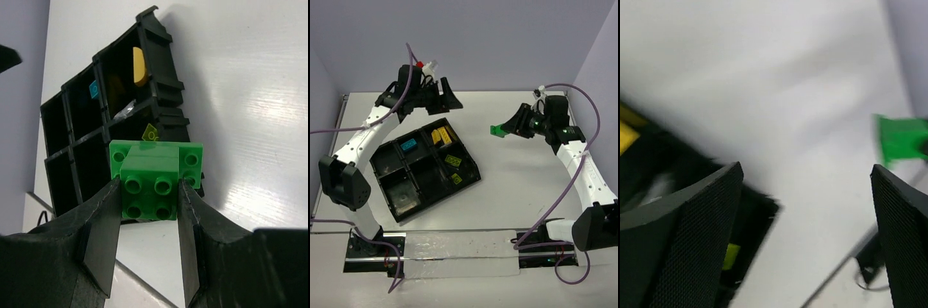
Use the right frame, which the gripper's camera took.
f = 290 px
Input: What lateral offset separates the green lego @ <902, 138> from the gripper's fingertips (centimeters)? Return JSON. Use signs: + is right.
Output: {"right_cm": 9}
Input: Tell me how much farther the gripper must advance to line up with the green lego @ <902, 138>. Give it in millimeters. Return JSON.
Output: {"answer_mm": 89}
